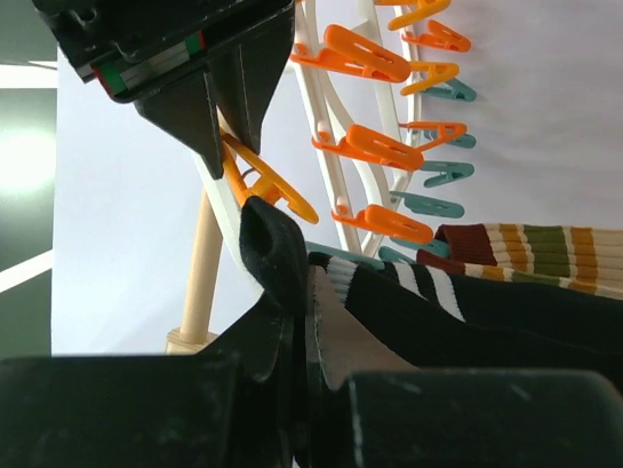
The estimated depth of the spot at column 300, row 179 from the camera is 0.614 m.
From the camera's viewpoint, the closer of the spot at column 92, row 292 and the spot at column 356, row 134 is the spot at column 356, row 134.
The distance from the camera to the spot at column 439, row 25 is 0.498 m.
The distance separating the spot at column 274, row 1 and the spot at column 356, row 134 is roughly 0.155 m.
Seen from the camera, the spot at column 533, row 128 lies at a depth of 0.539 m.
